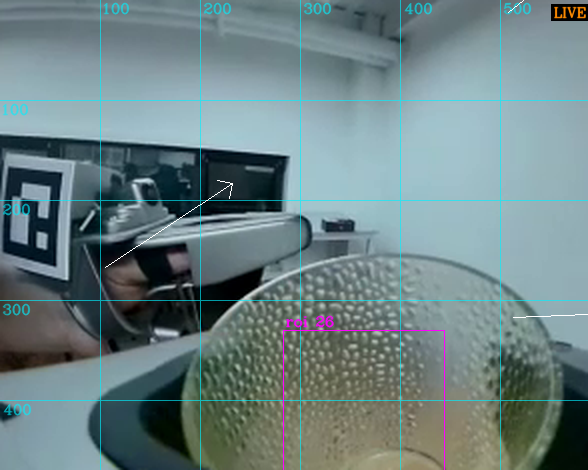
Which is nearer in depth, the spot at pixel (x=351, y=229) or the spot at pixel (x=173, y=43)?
The spot at pixel (x=351, y=229)
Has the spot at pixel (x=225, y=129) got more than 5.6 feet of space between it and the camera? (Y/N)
Y
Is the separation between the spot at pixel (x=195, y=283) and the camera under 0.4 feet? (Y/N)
N
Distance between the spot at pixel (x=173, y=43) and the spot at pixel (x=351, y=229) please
7.4 feet
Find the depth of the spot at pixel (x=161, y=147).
8.9 feet
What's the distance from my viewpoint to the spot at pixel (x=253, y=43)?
8.1 feet
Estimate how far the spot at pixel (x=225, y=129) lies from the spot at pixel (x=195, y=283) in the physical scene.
8.9 feet
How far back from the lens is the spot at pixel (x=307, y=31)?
6.3 feet
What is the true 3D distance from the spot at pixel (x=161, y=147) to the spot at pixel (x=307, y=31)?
5.4 feet
